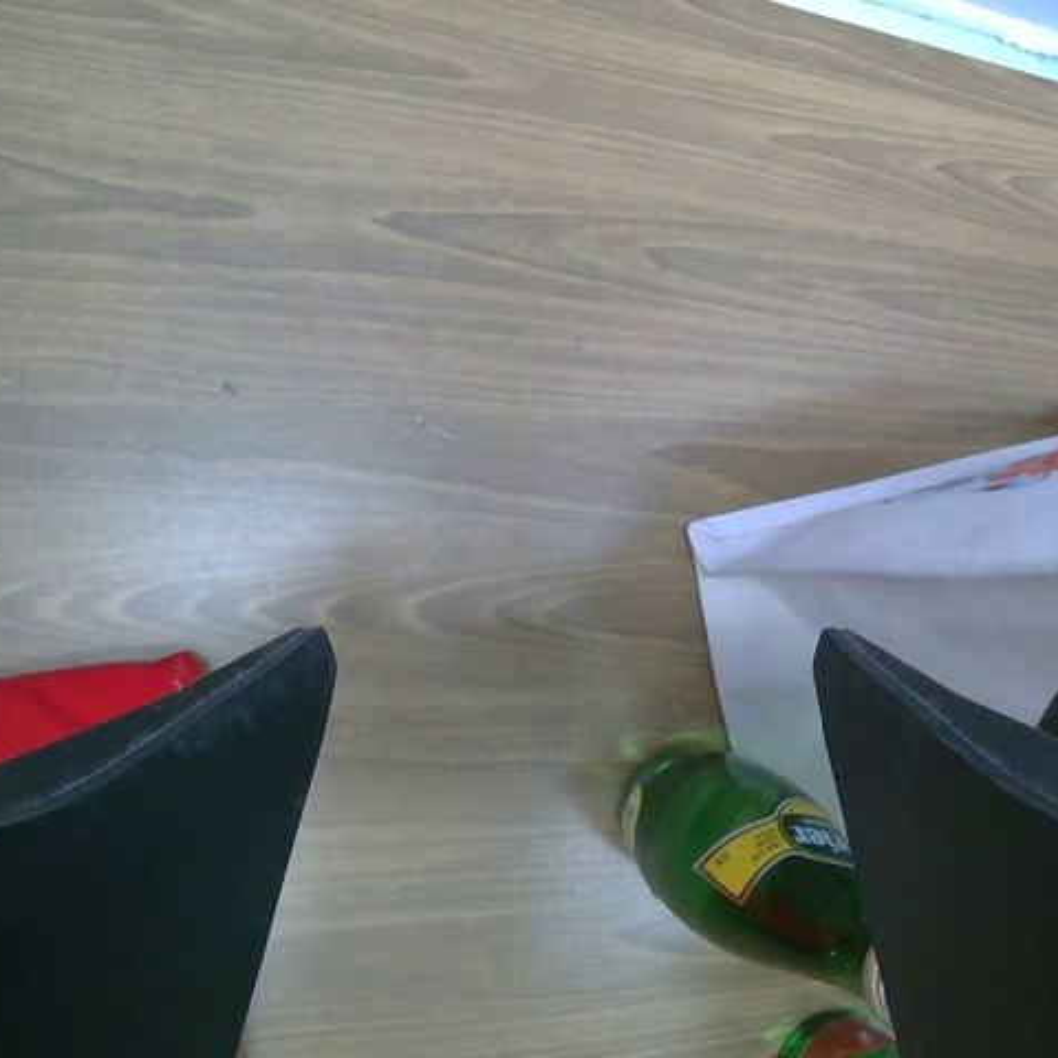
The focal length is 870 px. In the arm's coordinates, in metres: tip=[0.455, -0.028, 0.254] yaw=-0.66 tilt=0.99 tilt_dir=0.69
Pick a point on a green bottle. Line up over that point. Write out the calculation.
Green bottle: pixel (746, 847)
Where the gripper would land: (424, 626)
Gap right in the picture ≈ 0.095 m
Gap up in the picture ≈ -0.073 m
Picture right, in the arm's axes = (cos(yaw), sin(yaw)) = (cos(-0.66), sin(-0.66)) = (0.790, -0.613)
Picture up, in the arm's axes = (-sin(yaw), cos(yaw)) = (0.613, 0.790)
Move = gap right · picture right + gap up · picture up = 0.095 · (0.790, -0.613) + (-0.073) · (0.613, 0.790) = (0.030, -0.116) m
Target = tip + move = (0.455, -0.028) + (0.030, -0.116) = (0.485, -0.144) m
Length of the move = √(0.030² + (-0.116)²) = 0.120 m
Lined up before the move (within 0.02 m)? 0.120 ≥ 0.02, so no
